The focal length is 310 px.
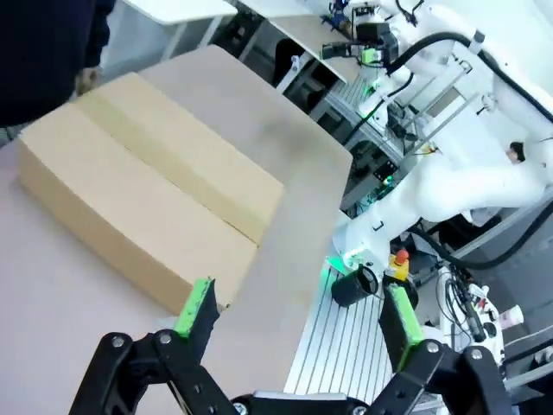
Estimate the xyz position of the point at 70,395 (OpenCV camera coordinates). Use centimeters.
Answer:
(-24.6, 21.8, 26.9)

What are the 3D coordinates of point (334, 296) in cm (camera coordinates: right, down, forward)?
(15.4, 22.6, 80.6)

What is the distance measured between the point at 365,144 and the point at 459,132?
59.9 centimetres

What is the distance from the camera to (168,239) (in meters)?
0.355

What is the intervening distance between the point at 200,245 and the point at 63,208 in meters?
0.197

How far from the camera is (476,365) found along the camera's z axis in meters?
0.077

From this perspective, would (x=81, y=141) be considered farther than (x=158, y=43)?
No

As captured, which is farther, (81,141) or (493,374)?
(81,141)

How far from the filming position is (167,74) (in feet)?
2.279

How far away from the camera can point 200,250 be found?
37.2 centimetres

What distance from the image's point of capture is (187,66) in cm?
76.2

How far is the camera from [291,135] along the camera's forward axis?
83.9 cm

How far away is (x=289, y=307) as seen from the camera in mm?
534

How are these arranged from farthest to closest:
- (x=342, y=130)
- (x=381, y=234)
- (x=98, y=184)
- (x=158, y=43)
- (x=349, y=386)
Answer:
(x=158, y=43) > (x=342, y=130) > (x=381, y=234) > (x=349, y=386) > (x=98, y=184)

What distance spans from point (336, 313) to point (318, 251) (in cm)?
23.4

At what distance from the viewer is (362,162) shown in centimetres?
195.0

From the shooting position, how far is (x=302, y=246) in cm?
63.1

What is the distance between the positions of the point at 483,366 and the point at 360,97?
202.7cm

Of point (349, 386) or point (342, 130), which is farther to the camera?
point (342, 130)

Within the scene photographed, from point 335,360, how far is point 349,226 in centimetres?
36.7

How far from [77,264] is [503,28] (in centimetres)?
330.5

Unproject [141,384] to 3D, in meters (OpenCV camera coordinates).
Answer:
(-0.048, 0.061, 0.092)

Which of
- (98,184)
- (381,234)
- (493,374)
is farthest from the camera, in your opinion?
(381,234)
